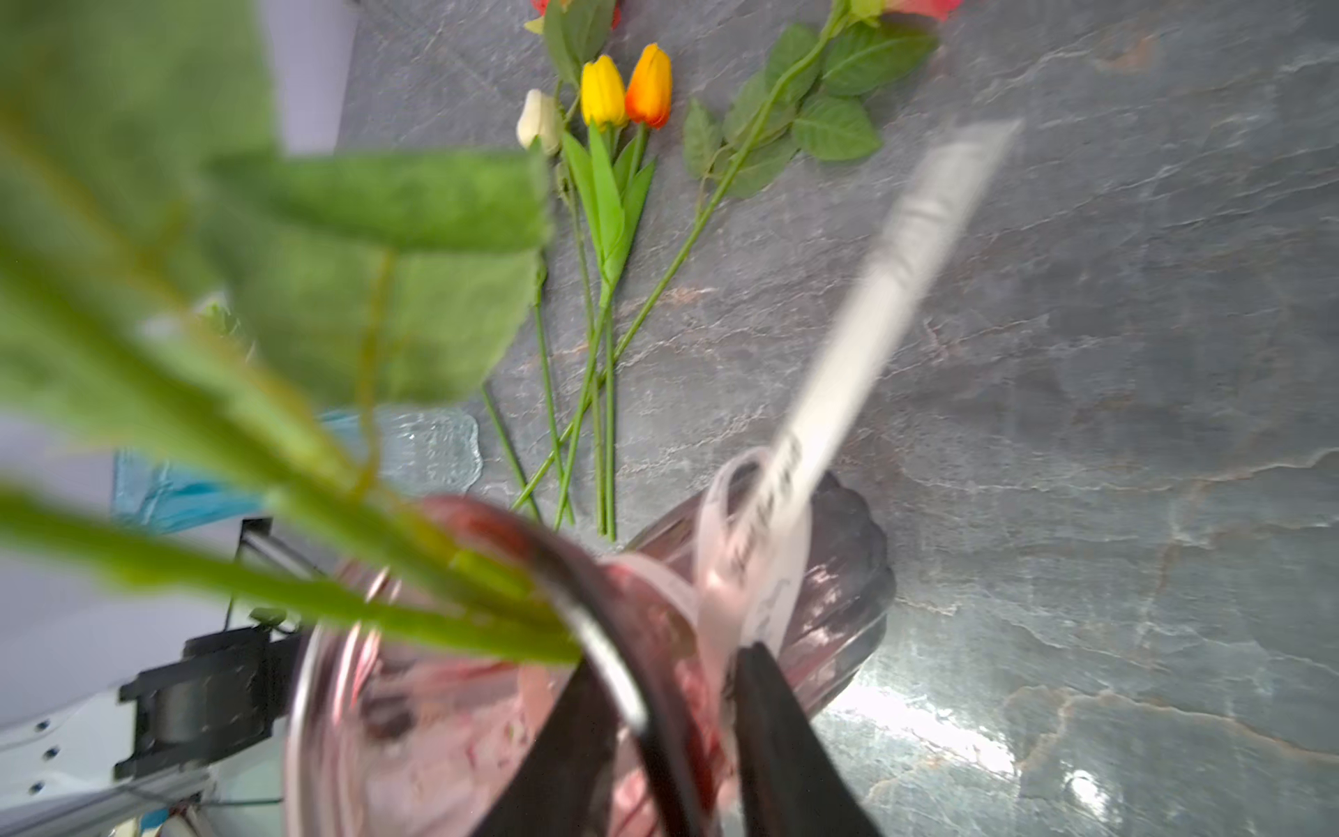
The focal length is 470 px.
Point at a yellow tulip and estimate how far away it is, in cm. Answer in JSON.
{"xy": [602, 82], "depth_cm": 32.8}
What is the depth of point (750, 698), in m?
0.08
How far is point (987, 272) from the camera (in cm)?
23.3
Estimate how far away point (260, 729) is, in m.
0.36
